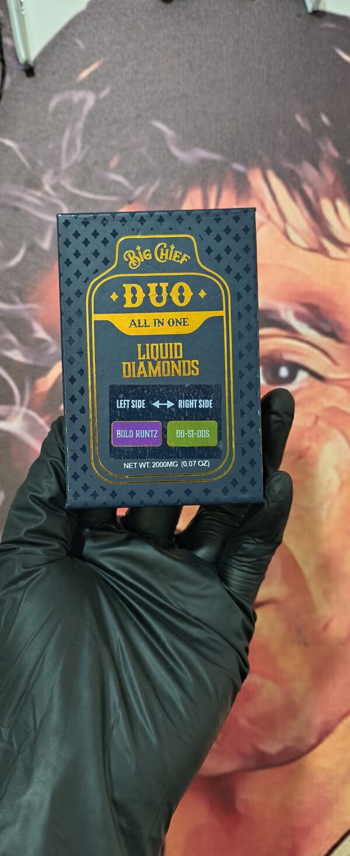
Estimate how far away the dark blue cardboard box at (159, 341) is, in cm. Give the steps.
Edge pixels: (159, 211), (159, 506)
Real size ≈ 12.7 cm
Size in pixels = 506 - 211 = 295 px
Focal length ≈ 530 px
Depth = focal length * real size / size in pixels = 530 * 12.7 / 295 = 22.8 cm
